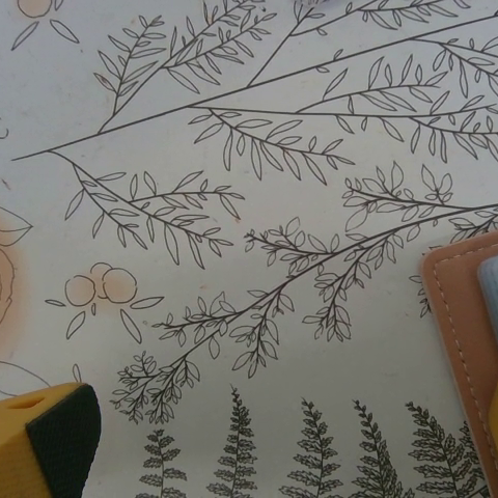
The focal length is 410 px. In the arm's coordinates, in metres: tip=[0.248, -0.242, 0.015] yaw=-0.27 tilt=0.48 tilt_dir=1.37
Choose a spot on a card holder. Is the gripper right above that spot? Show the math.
Card holder: at (455, 301)
Where the gripper would land: (294, 390)
Gap right in the picture ≈ 0.039 m
Gap up in the picture ≈ 0.022 m
Picture right, in the arm's axes = (cos(yaw), sin(yaw)) = (cos(-0.27), sin(-0.27)) = (0.964, -0.267)
Picture up, in the arm's axes = (-sin(yaw), cos(yaw)) = (0.267, 0.964)
Move = gap right × picture right + gap up × picture up = 0.039 × (0.964, -0.267) + 0.022 × (0.267, 0.964) = (0.043, 0.011) m
Target = tip + move = (0.248, -0.242) + (0.043, 0.011) = (0.291, -0.231) m
Length of the move = √(0.043² + 0.011²) = 0.044 m
Lined up (within 0.02 m)? 0.044 ≥ 0.02, so no
